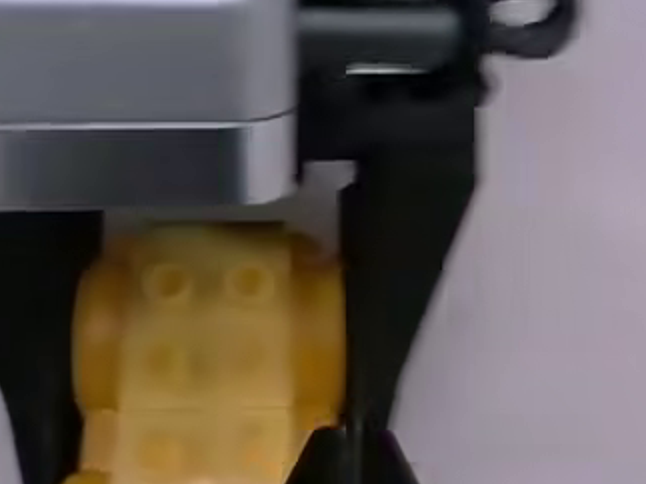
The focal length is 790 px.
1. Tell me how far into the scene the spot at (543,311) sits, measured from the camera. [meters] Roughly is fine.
0.21 m
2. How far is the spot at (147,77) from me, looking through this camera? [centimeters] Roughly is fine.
8 cm
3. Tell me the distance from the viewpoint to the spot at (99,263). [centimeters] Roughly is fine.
16 cm
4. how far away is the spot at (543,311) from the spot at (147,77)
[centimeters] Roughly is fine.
15 cm
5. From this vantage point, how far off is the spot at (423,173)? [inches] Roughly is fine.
5 in
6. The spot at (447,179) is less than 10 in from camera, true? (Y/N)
Y
